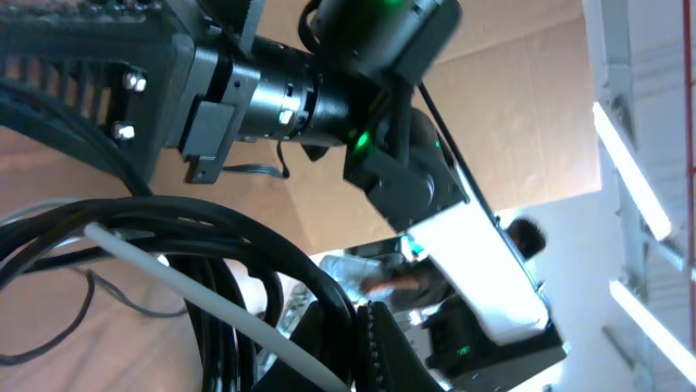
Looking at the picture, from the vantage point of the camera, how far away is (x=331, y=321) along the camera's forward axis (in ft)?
0.278

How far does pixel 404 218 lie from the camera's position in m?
0.237

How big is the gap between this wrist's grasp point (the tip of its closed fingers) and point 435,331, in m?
0.335

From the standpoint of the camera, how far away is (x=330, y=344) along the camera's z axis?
3.14 inches

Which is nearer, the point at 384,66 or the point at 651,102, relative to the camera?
the point at 384,66

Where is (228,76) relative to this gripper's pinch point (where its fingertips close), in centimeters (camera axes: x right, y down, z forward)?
(-4.6, -7.9, 3.9)

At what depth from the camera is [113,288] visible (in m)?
0.421

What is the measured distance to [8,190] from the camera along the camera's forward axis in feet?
1.119

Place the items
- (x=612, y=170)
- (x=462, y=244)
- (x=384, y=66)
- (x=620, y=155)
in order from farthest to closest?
(x=612, y=170), (x=620, y=155), (x=462, y=244), (x=384, y=66)

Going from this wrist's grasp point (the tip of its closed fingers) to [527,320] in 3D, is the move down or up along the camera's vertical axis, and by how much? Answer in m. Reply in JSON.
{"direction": "down", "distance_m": 0.081}

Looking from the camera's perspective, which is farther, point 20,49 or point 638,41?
point 638,41

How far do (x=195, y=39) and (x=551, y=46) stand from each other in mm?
848

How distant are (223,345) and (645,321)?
460.9 cm

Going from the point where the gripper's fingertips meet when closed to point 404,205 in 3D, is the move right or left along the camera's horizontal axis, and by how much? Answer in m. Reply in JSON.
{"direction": "right", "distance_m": 0.035}

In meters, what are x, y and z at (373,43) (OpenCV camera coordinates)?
(0.012, -0.083, 0.191)

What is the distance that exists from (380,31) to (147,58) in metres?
0.116

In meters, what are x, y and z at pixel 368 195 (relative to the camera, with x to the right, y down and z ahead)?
(0.011, -0.001, 0.224)

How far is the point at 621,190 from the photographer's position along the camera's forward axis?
10.801 feet

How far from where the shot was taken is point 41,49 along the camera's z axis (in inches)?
4.33

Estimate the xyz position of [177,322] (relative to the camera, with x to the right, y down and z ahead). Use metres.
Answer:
(-0.247, 0.180, 0.501)

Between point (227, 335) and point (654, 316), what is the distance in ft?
15.190

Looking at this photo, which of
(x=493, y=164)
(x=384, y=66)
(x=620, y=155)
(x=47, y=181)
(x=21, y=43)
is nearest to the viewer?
(x=21, y=43)

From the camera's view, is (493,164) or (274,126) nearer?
(274,126)

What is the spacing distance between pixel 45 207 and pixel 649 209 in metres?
3.576

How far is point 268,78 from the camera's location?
0.582 feet

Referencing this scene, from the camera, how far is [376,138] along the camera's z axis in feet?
0.703

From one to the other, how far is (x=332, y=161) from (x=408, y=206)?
2.403 ft
